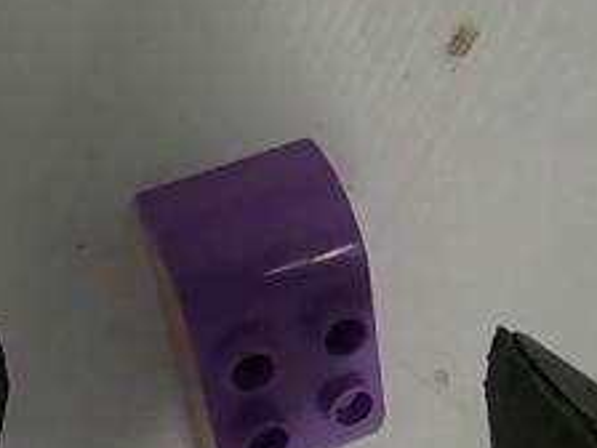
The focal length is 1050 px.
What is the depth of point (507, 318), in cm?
21.7
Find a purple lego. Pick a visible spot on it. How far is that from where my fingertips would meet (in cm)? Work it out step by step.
Where the fingertips would meet: at (241, 356), depth ≈ 14.9 cm
Purple lego: at (259, 249), depth ≈ 16.3 cm
Ahead = object depth − fingertip depth = 16.3 − 14.9 = 1.4 cm
Right of the fingertips ≈ 0.2 cm
Down from the fingertips ≈ -1.5 cm
Distance = √(ahead² + right² + down²) = √(1.4² + 0.2² + (-1.5)²) = 2.1 cm
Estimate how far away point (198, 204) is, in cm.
16.6
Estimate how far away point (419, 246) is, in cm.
19.8
